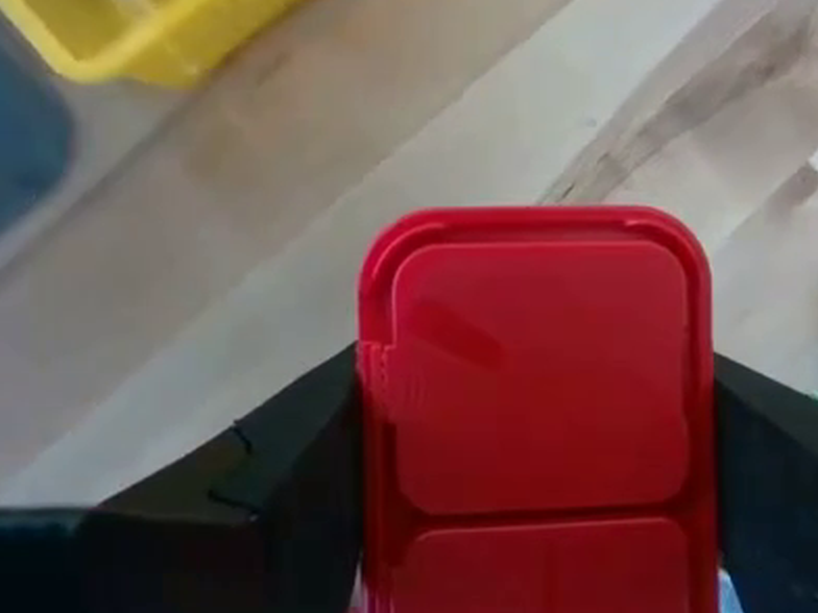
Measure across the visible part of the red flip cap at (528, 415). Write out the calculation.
True size ~ 4.6 cm
Edges: (365, 419), (715, 412)
Size in the image = sqrt((715 - 365)**2 + (419 - 412)**2) = 350 px
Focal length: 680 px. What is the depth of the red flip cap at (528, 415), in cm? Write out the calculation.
Distance = focal length * true size / size in the image = 680 * 4.6 / 350 = 8.9 cm
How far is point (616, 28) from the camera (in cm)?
21.3
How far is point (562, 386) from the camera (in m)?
0.085
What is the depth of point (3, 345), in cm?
19.4
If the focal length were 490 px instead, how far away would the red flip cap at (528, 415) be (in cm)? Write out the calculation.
Distance = focal length * true size / size in the image = 490 * 4.6 / 350 = 6.4 cm
